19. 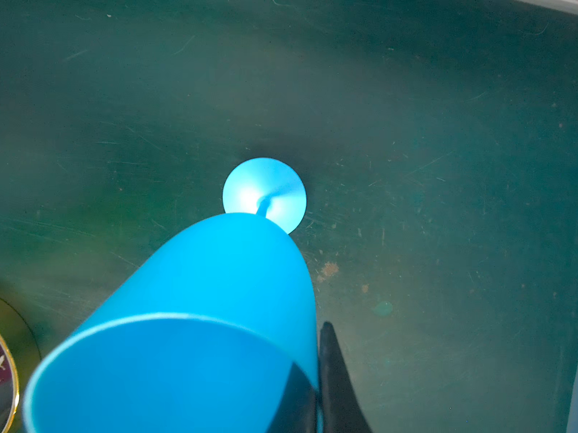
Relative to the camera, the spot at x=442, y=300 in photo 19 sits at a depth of 24.3 centimetres.
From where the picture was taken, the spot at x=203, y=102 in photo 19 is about 22.6 centimetres away.
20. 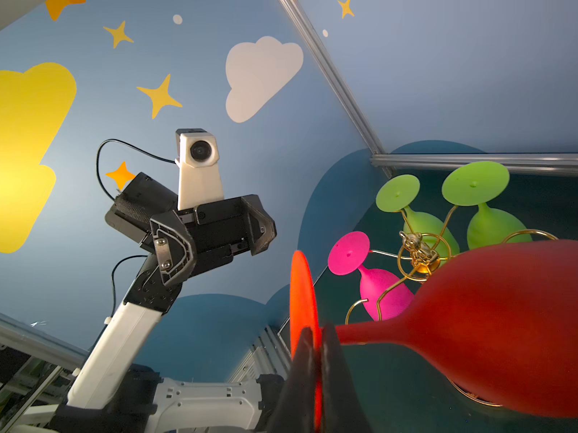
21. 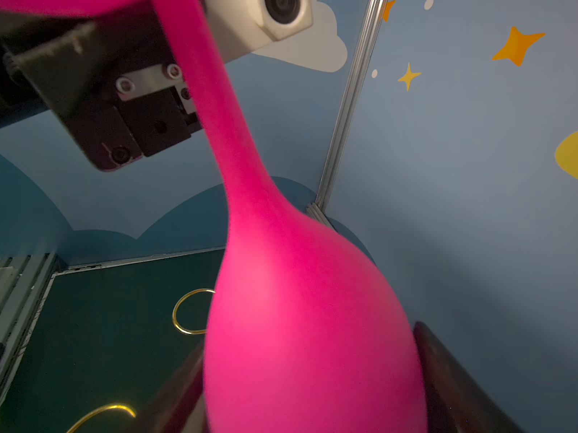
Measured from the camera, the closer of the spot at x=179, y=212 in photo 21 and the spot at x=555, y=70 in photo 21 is the spot at x=555, y=70 in photo 21.
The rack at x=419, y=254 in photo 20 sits 29.2 centimetres from the camera.
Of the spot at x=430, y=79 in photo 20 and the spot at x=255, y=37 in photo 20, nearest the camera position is the spot at x=430, y=79 in photo 20.
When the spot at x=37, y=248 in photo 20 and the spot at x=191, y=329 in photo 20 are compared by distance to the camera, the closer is the spot at x=37, y=248 in photo 20.
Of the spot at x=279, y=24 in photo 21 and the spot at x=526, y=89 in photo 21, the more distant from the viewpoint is the spot at x=526, y=89 in photo 21.
